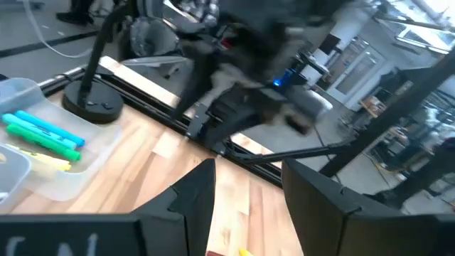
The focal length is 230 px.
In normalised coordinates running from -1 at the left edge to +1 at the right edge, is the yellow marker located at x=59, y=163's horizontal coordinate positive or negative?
negative
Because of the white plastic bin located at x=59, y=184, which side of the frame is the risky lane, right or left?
left
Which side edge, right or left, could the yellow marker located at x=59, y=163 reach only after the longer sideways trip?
right
